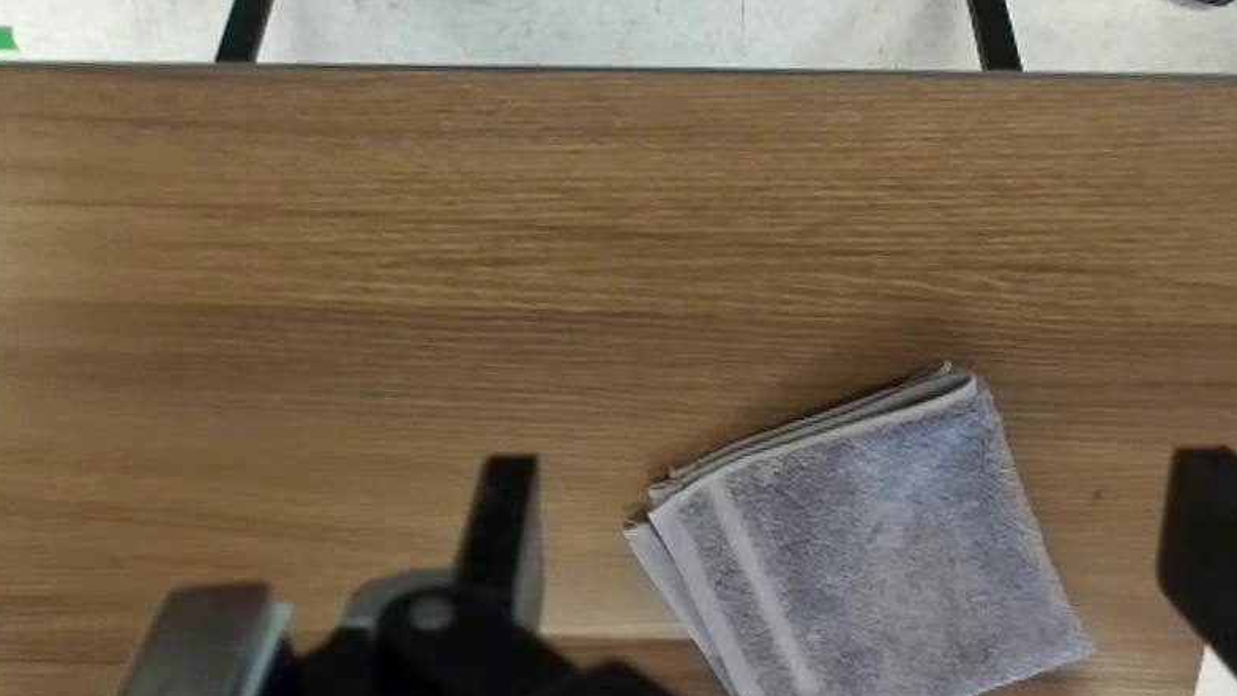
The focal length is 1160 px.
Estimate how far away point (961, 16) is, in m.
1.169
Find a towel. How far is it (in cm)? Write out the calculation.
Pixel: (841, 554)
Endpoints: (691, 637), (1028, 503)
Apparent size = sqrt((1028 - 691)^2 + (637 - 503)^2) = 363 px
Real size ≈ 18.0 cm
Depth = focal length * real size / apparent size = 1160 * 18.0 / 363 = 57.5 cm
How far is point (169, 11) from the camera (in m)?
1.176
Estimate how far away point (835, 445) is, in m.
0.545
